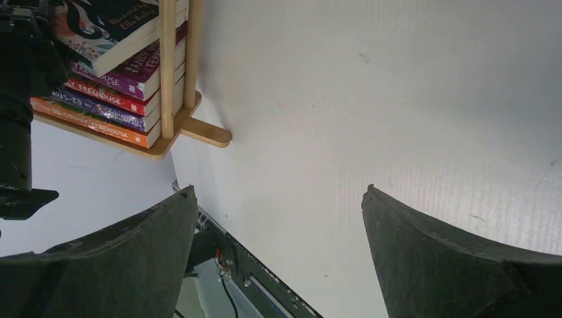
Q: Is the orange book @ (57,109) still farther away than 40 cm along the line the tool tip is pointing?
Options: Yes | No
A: No
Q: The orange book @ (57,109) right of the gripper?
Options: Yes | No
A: No
